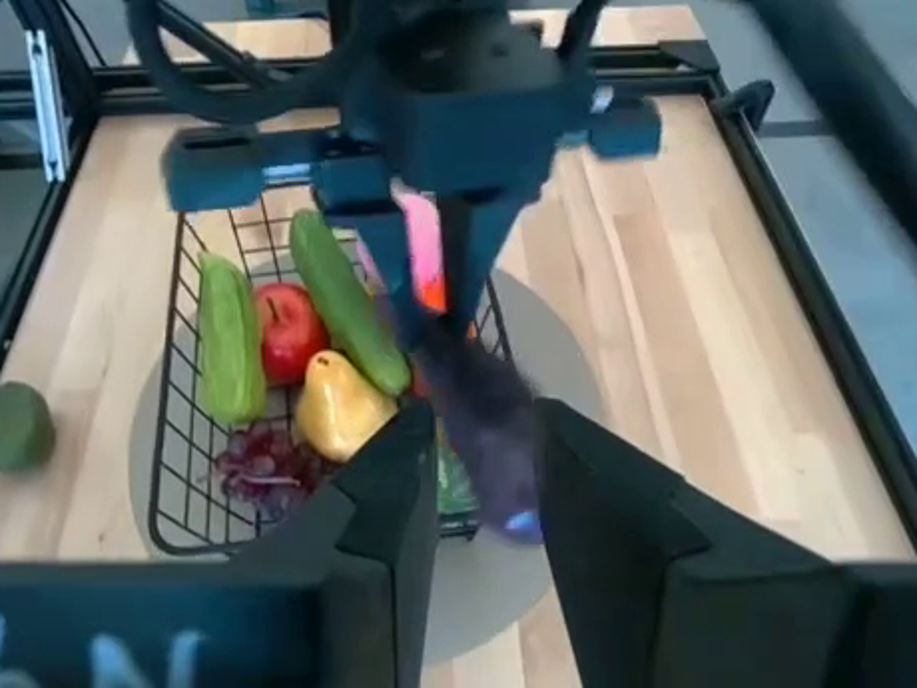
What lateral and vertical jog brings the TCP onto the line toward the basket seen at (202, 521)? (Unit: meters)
About 0.173 metres to the left and 0.250 metres down.

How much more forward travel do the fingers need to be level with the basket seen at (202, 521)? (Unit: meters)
About 0.301 metres, forward only.

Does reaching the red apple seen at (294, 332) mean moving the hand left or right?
Left, judging by the image.

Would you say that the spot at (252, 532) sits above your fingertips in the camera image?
No.

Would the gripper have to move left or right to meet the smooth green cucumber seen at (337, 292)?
Left.

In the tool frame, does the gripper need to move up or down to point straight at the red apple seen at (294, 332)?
To aim directly at the red apple seen at (294, 332), the end effector must shift, in its own frame, down.

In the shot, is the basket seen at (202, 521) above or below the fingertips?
The basket seen at (202, 521) appears below the fingertips in the shot.

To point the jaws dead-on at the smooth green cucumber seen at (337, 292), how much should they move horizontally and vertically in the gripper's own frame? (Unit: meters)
Aligning the claw with the smooth green cucumber seen at (337, 292) in the gripper's frame takes 0.071 metres to the left and 0.090 metres down.

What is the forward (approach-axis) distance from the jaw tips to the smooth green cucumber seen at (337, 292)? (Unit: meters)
Approx. 0.365 metres.

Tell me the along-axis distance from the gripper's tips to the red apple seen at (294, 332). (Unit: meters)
I'd say 0.366 metres.

